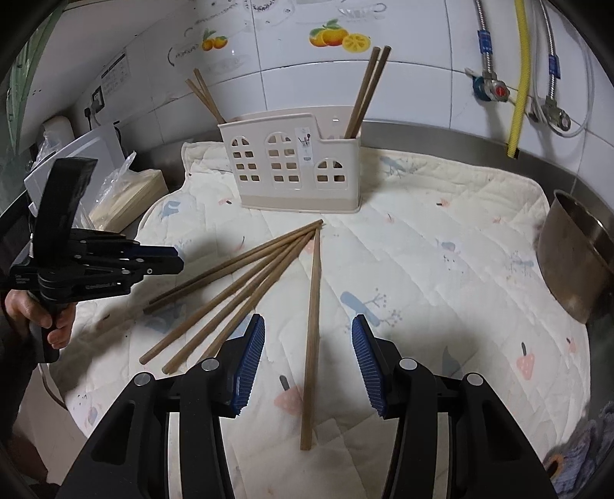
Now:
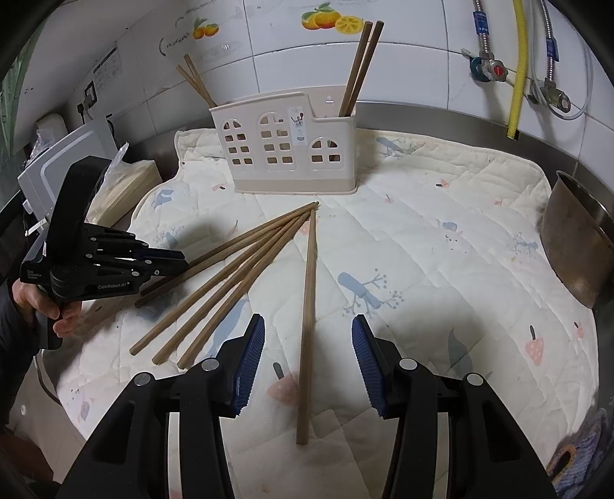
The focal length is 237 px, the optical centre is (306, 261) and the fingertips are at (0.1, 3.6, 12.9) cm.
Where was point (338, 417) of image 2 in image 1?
[339, 426]
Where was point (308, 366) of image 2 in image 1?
[312, 377]
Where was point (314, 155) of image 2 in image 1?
[320, 175]
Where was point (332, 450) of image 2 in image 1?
[332, 455]
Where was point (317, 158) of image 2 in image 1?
[323, 178]
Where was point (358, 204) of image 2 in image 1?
[361, 223]
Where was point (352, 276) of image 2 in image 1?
[354, 295]
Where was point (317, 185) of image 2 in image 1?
[322, 204]
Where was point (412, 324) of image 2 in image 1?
[409, 340]
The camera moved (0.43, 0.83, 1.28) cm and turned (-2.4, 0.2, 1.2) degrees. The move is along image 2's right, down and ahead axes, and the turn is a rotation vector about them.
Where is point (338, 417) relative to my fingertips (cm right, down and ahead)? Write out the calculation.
Match in image 1: (339, 426)
Lens distortion: too large to triangulate
Depth by eye: about 12.5 cm
Right of the camera: about 2.0 cm
Down from the camera: about 9.9 cm
Offset = (right, down, depth) - fingertips = (2.0, 9.9, 12.5) - (0.1, 3.6, 12.9) = (1.9, 6.3, -0.4) cm
Would closing now pinch that exact spot? no
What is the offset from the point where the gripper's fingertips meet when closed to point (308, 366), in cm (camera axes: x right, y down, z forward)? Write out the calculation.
Match in image 1: (312, 377)
Lens distortion: small
Without the rotation = (312, 377) rotated by (2.4, -0.2, -1.2) degrees = (313, 365)
Disparity in x = 313 - 308 = 5 px, too small to triangulate
Depth by eye: about 15.4 cm
Right of the camera: about 0.1 cm
Down from the camera: about 7.3 cm
Offset = (right, down, depth) - fingertips = (0.1, 7.3, 15.4) - (0.1, 3.6, 12.9) = (0.0, 3.7, 2.5) cm
Would closing now pinch that exact spot? no
